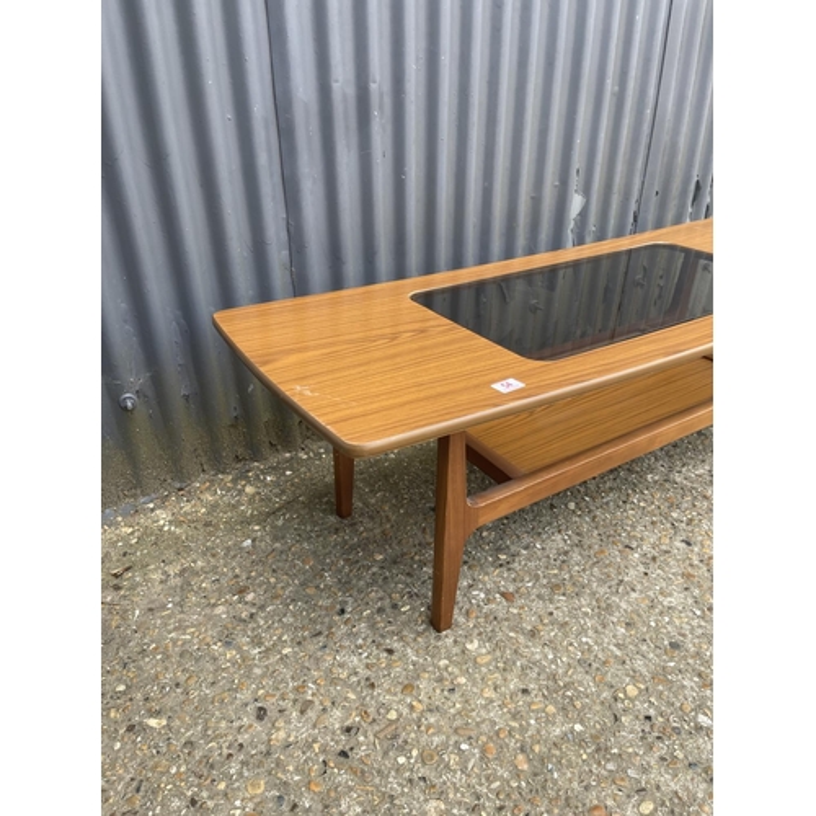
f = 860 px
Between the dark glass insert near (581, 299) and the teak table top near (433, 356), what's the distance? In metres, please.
about 0.47 m
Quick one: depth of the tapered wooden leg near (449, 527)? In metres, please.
about 1.48 m
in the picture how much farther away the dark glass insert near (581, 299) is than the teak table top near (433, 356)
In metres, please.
about 0.32 m
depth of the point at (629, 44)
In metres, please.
about 2.16 m
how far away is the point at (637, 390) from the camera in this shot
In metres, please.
about 1.97 m
